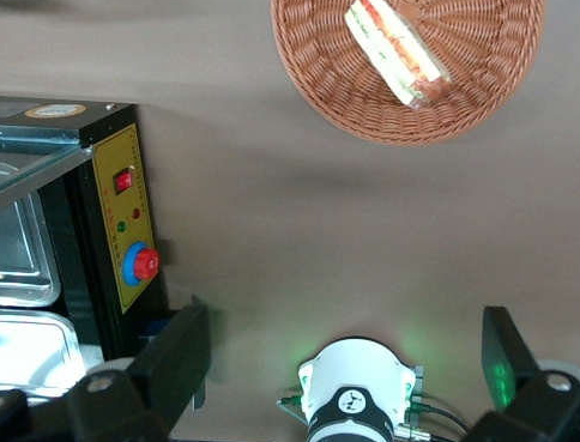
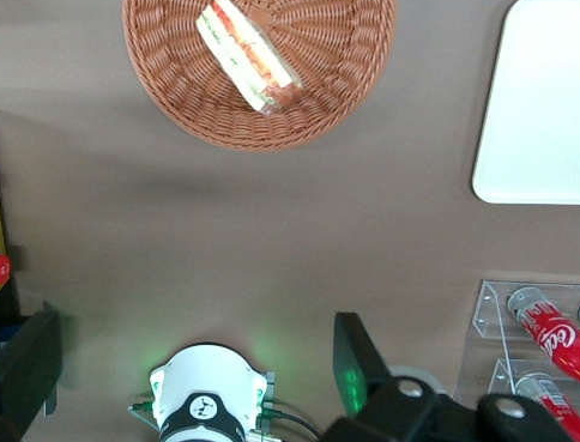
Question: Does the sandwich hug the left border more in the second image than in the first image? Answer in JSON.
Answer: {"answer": "yes"}

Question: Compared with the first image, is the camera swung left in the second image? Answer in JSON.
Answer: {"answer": "no"}

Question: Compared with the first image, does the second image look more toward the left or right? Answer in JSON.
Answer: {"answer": "right"}

